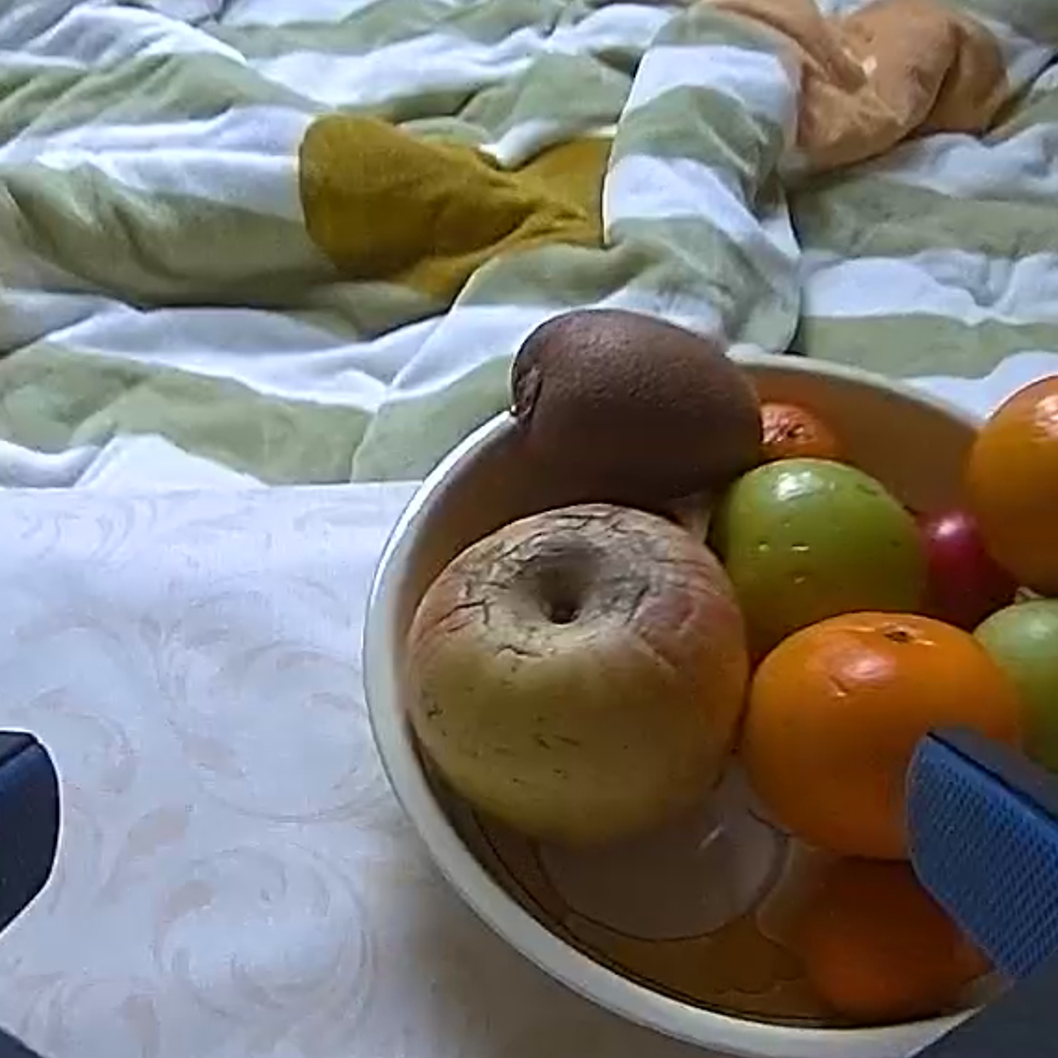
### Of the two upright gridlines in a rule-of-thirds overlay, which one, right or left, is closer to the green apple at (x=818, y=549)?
right

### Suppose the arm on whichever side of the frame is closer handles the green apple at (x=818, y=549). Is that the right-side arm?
yes

